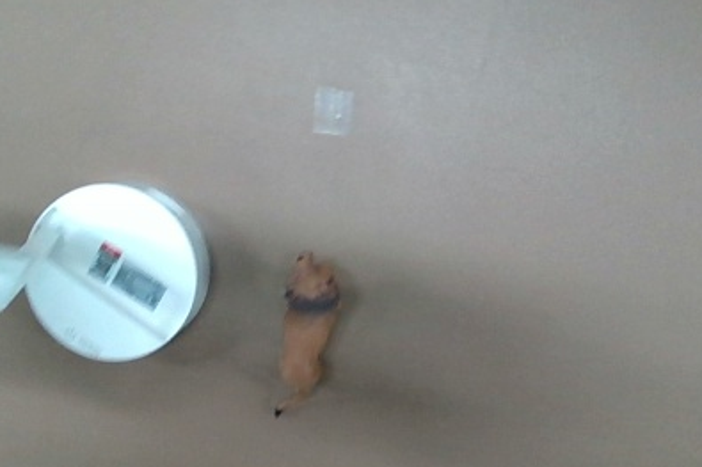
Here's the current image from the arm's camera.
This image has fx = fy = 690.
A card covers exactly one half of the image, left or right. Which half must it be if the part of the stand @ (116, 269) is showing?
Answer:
right
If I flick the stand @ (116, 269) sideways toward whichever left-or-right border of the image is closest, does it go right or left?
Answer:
left
